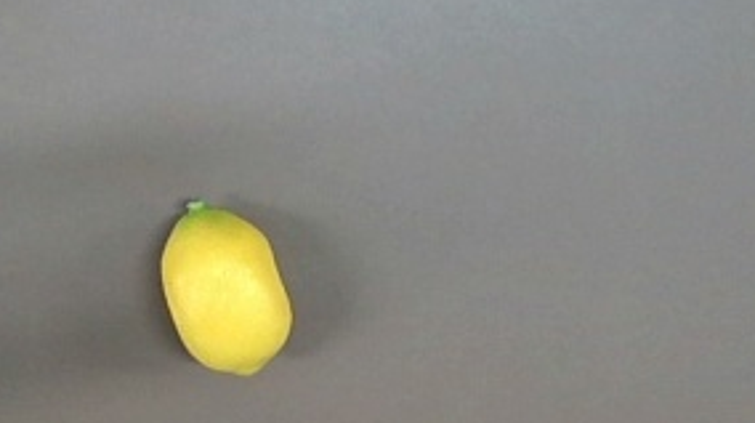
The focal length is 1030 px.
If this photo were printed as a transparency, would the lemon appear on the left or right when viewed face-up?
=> left
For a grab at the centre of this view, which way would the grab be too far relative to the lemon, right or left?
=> right
